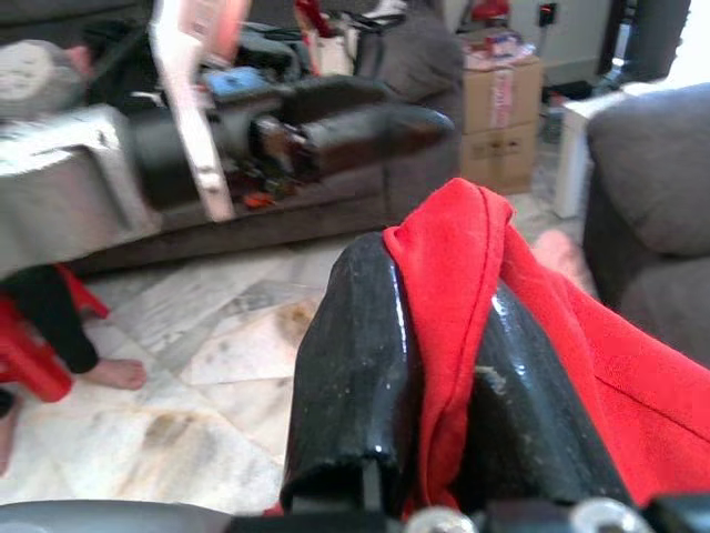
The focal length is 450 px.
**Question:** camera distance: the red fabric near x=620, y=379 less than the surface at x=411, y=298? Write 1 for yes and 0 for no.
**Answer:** 0

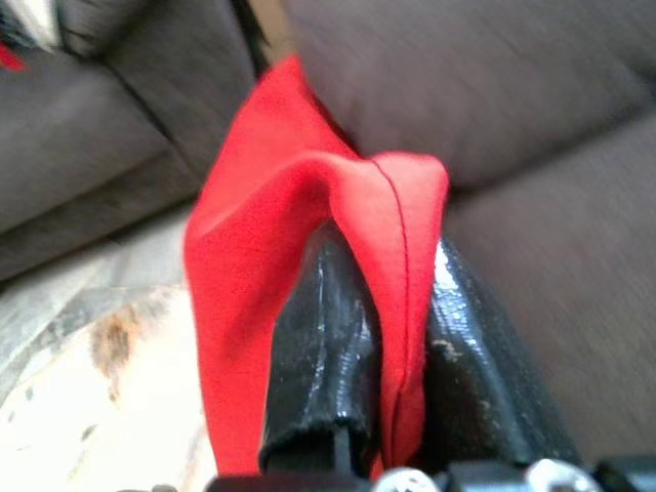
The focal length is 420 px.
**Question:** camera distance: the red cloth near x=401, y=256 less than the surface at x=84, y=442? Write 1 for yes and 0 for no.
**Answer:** 1

